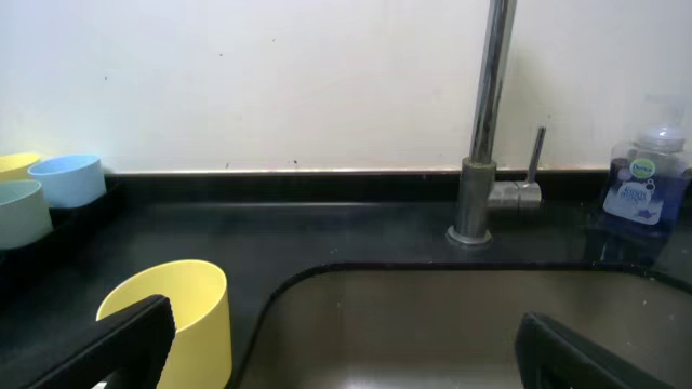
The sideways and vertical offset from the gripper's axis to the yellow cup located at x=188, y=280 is 118 mm to the left and 101 mm down.
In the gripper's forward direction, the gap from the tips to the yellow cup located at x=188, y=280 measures 130 mm.
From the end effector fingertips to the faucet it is 319 mm.
